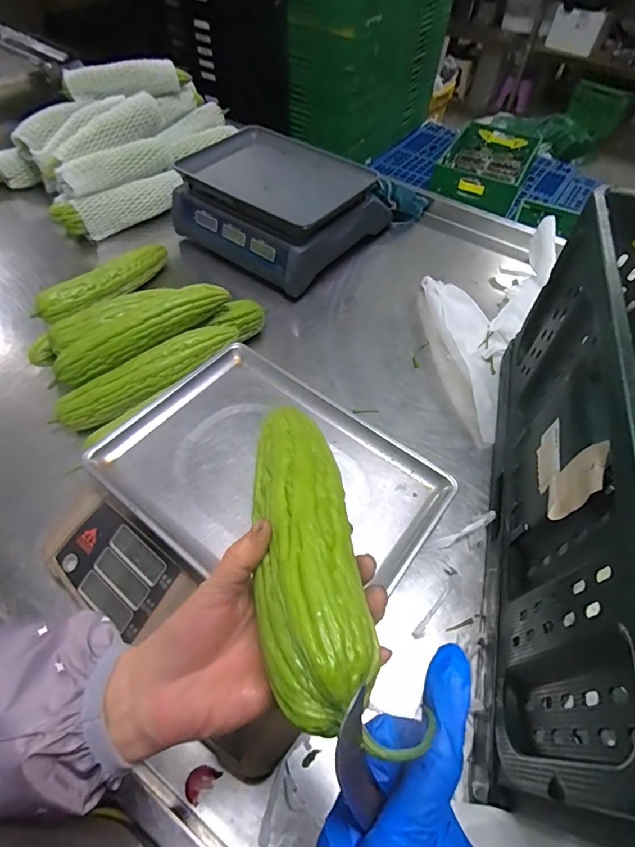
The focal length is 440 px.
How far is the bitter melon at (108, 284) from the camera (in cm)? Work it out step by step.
Opposite edges: (34, 313), (167, 255)
True span ≈ 26.0 cm
Apparent span = √((167 − 34)² + (313 − 255)²) = 145 px
Distance = focal length × true span ÷ apparent span = 440 × 26.0 ÷ 145 = 78.9 cm
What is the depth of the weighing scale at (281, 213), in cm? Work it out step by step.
Opposite edges: (192, 154), (354, 247)
True span ≈ 38.2 cm
Apparent span = √((354 − 192)² + (247 − 154)²) = 187 px
Distance = focal length × true span ÷ apparent span = 440 × 38.2 ÷ 187 = 89.9 cm
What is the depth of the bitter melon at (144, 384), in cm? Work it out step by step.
Opposite edges: (57, 423), (236, 329)
True span ≈ 29.3 cm
Apparent span = √((236 − 57)² + (423 − 329)²) = 202 px
Distance = focal length × true span ÷ apparent span = 440 × 29.3 ÷ 202 = 63.8 cm
